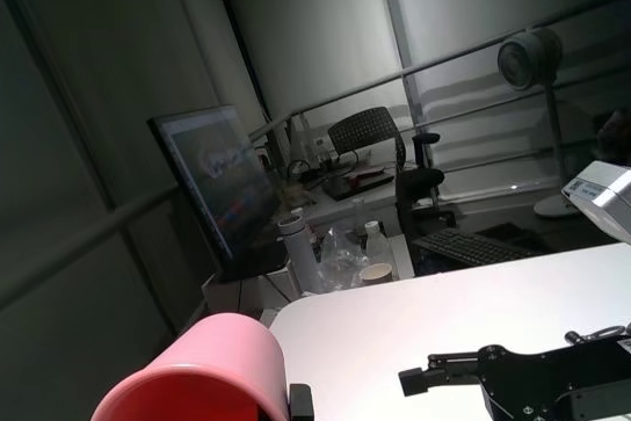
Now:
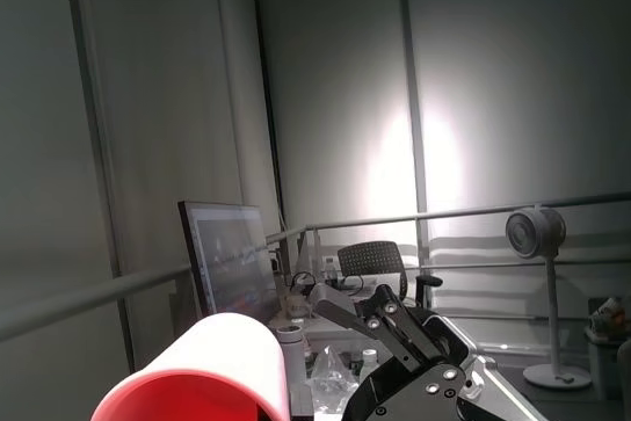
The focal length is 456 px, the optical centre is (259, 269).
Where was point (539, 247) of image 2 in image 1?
[536, 75]
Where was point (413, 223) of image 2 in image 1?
[400, 81]
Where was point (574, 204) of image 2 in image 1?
[569, 16]
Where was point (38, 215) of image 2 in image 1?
[16, 168]
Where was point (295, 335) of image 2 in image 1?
[297, 225]
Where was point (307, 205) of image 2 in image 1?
[287, 89]
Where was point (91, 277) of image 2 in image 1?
[87, 217]
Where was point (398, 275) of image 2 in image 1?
[393, 140]
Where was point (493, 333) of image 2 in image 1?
[499, 176]
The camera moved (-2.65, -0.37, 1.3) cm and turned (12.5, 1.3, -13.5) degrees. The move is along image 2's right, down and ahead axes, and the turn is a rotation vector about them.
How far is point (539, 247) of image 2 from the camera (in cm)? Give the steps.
Same point in image 1: (536, 75)
Lens distortion: small
With the camera's turn undone = (536, 75) rotated by (-12.5, -1.3, 13.5) degrees = (533, 248)
Disparity in x = 533 - 539 = -6 px, too small to triangulate
Depth by eye ≈ 238.1 cm
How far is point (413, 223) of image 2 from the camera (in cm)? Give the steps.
Same point in image 1: (400, 81)
Lens distortion: small
With the camera's turn undone = (400, 81) rotated by (-12.5, -1.3, 13.5) degrees = (408, 223)
Disparity in x = 408 - 413 = -5 px, too small to triangulate
Depth by eye ≈ 301.3 cm
